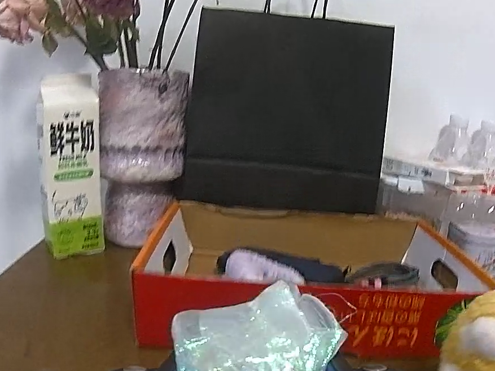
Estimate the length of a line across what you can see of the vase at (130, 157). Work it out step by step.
True size ≈ 10.9 cm
Opposite edges: (100, 157), (183, 157)
Size in the image = 183 - 100 = 83 px
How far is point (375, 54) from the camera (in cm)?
47.8
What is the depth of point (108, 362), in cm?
31.8
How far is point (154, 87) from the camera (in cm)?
48.7
